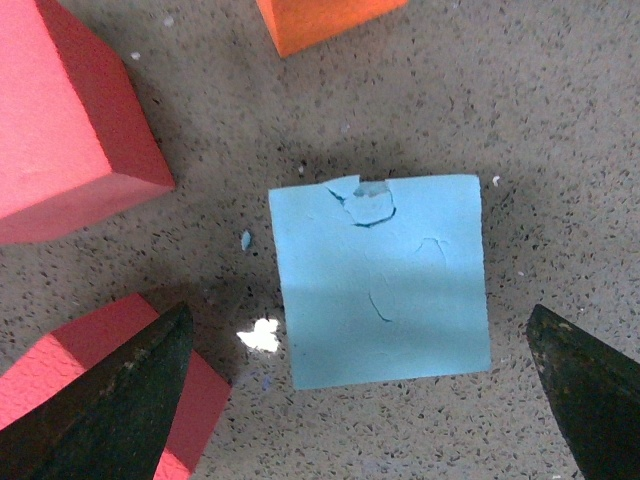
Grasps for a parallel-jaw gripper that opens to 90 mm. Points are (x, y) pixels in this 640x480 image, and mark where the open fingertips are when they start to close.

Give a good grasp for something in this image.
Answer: [[357, 140], [367, 394]]

